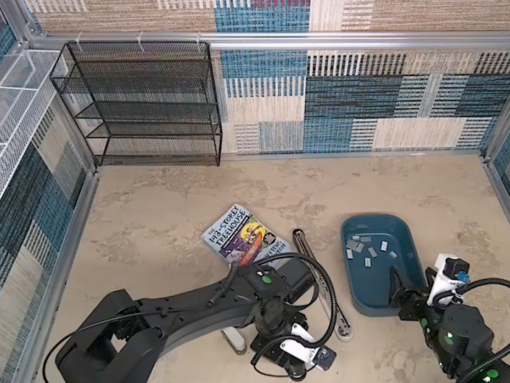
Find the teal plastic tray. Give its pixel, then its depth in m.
(374, 244), 1.029 m
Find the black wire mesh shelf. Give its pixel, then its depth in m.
(135, 100), 1.123 m
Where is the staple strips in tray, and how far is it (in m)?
(356, 245), 1.028 m
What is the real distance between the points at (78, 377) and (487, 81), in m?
1.111
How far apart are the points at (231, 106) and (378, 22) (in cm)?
43.3
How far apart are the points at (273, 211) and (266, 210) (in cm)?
2.0
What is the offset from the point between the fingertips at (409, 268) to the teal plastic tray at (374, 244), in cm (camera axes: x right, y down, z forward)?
-2.1, -2.6, 20.5
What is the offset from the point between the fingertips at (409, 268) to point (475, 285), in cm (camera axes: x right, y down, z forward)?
5.8, 0.0, -15.1
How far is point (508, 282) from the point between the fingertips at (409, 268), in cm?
20.4
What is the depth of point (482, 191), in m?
1.147
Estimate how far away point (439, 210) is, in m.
1.111
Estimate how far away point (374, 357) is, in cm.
86.5
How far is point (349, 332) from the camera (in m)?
0.888
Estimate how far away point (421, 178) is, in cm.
119.4
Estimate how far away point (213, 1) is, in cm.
91.0
